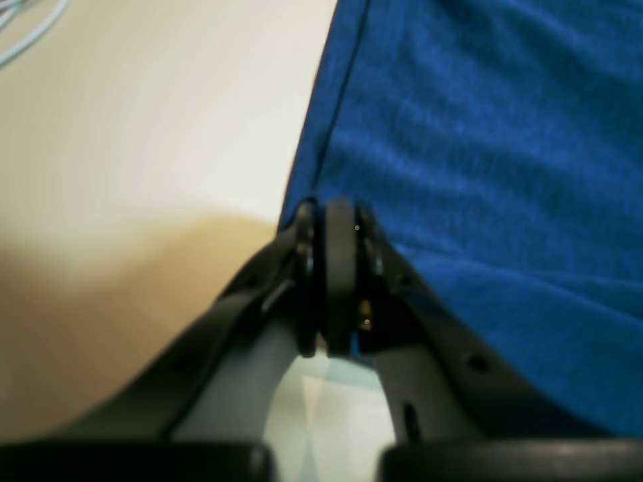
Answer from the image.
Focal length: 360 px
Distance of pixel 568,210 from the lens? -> That's 15.4cm.
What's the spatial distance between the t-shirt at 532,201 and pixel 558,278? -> I'd say 3.5cm.
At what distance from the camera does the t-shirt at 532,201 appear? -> Looks like 15.6cm.
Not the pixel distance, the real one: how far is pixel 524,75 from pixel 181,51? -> roughly 17.1cm
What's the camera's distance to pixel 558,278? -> Its depth is about 14.7cm.
